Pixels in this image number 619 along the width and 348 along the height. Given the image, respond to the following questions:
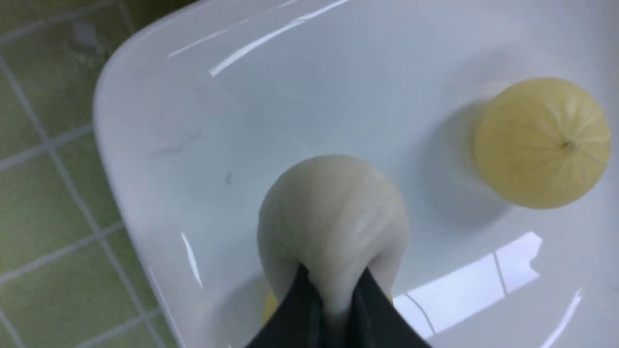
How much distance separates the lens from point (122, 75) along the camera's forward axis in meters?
0.157

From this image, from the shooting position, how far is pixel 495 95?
0.212 m

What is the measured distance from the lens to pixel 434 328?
0.221 m

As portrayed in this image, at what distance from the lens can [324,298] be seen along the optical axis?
0.094 metres

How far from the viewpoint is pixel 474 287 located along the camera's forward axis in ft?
0.732

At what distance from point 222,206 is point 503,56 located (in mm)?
150

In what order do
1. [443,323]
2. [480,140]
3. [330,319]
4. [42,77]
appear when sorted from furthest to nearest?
[443,323] → [480,140] → [42,77] → [330,319]

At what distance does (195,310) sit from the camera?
7.02 inches

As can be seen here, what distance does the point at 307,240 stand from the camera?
10.1 cm

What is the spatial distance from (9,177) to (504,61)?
22.4cm

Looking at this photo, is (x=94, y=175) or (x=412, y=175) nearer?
(x=94, y=175)

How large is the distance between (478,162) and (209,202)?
121 millimetres

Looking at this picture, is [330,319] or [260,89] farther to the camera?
[260,89]

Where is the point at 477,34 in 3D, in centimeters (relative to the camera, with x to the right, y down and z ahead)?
(7.7, -6.8, 20.6)

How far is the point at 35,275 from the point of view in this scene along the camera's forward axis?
0.182 metres

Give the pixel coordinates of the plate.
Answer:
[193, 120]

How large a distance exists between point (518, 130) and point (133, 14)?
16.3 centimetres

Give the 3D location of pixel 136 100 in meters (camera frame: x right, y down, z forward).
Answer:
(-0.065, -0.029, 0.161)
